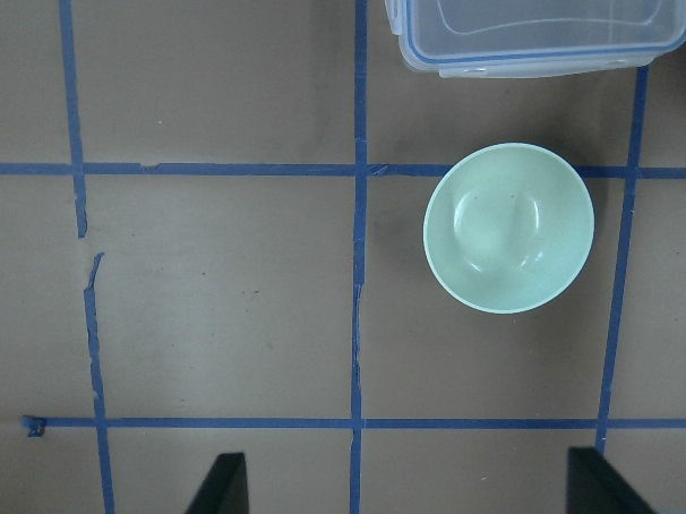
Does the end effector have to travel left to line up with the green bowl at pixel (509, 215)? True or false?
false
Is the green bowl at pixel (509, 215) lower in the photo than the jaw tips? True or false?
false
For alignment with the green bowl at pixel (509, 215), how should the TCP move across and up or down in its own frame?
right by 0.115 meters and up by 0.073 meters
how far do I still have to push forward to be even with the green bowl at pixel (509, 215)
about 0.314 meters
